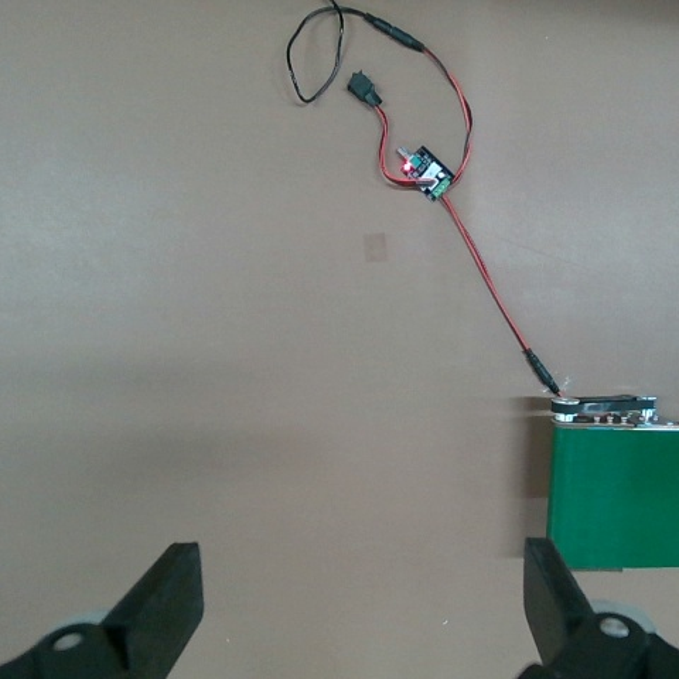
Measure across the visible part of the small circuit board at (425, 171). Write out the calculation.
Real size ≈ 6.5 cm
Opposite edges: (401, 147), (444, 190)
Size in pixels = √((444 - 401)² + (190 - 147)²) = 61 px
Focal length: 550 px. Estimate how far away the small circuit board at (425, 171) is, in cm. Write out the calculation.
Depth = focal length × real size / size in pixels = 550 × 6.5 / 61 = 58.6 cm
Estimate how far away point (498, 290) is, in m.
0.60
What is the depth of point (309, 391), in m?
0.60
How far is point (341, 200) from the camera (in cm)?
58.0
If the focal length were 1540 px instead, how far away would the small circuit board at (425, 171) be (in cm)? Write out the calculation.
Depth = focal length × real size / size in pixels = 1540 × 6.5 / 61 = 164.1 cm
